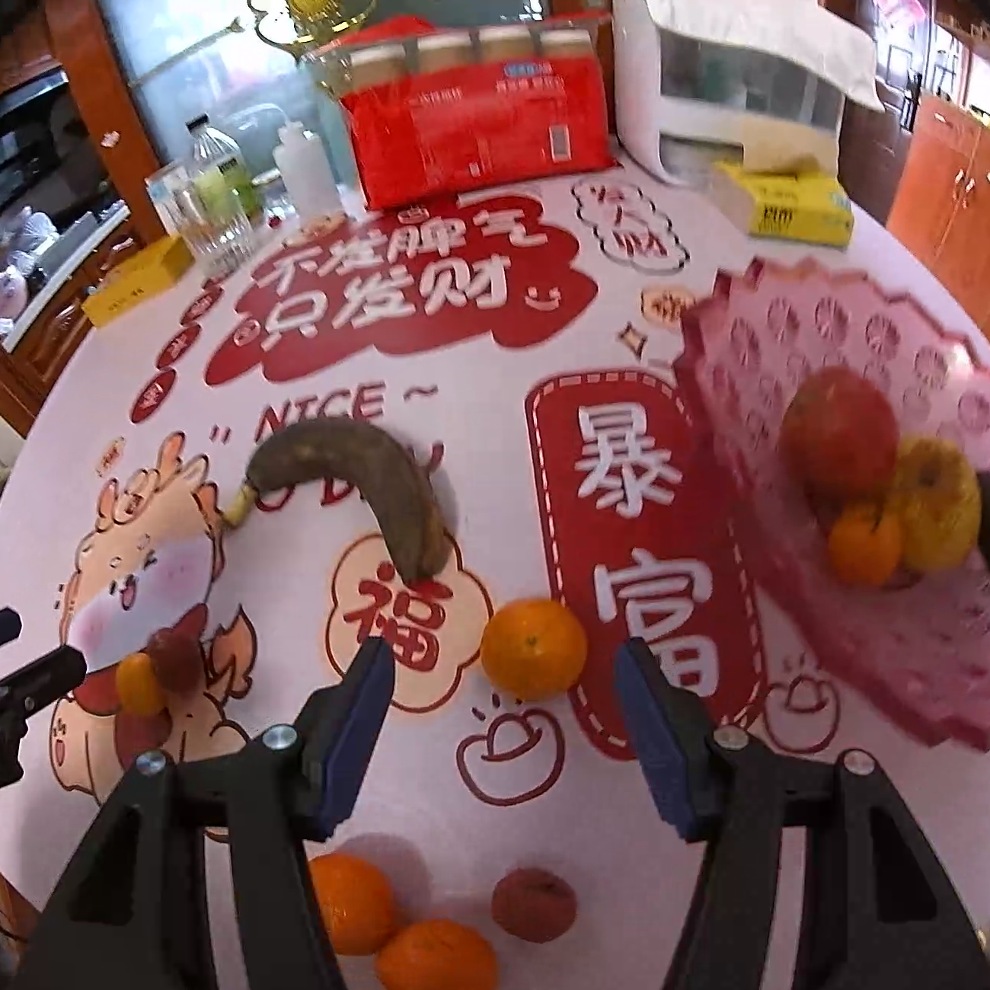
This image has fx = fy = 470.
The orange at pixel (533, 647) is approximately 4 centimetres in width.
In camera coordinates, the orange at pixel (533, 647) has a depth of 16 centimetres.
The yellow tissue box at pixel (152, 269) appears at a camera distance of 41 centimetres.
